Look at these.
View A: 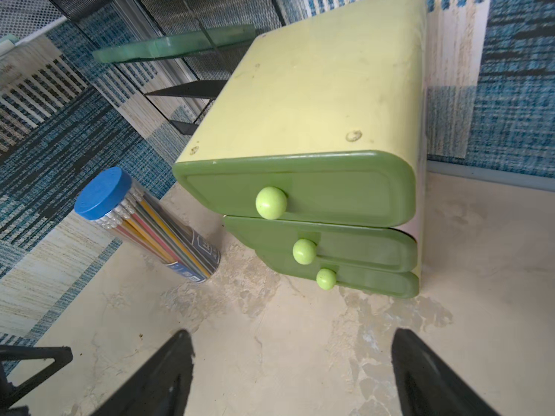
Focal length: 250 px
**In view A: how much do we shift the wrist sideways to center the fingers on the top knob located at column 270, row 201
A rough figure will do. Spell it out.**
Eighteen millimetres left.

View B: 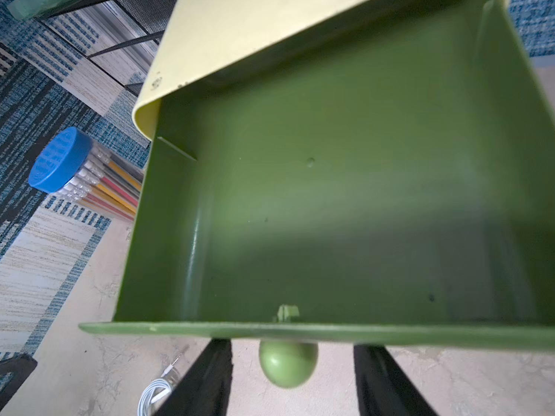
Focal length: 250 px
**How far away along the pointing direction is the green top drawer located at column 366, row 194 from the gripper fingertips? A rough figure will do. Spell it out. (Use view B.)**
Fifty-four millimetres.

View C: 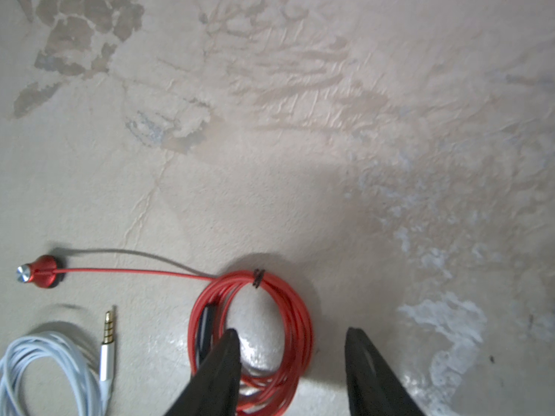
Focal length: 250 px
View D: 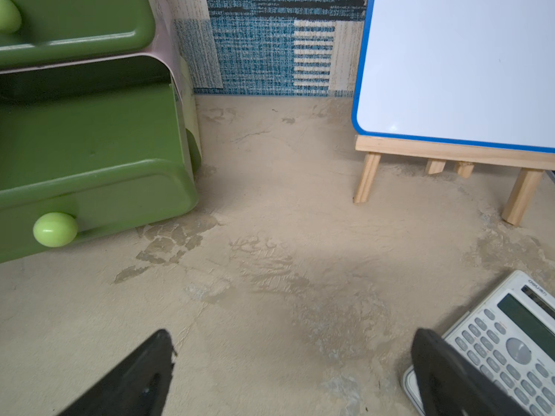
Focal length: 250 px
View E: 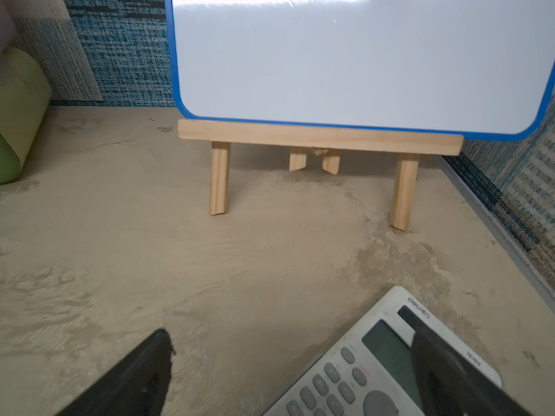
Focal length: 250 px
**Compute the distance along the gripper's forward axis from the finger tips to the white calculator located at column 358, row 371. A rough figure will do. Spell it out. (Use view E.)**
Thirty-one millimetres.

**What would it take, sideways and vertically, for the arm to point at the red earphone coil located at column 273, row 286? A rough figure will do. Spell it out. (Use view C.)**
Ten millimetres left, then nine millimetres up.

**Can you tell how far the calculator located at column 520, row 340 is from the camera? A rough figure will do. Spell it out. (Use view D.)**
Two hundred eighteen millimetres.

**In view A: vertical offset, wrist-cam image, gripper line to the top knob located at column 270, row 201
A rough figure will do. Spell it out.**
Seven millimetres up.

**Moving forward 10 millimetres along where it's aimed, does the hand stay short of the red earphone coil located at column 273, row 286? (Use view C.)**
Yes.

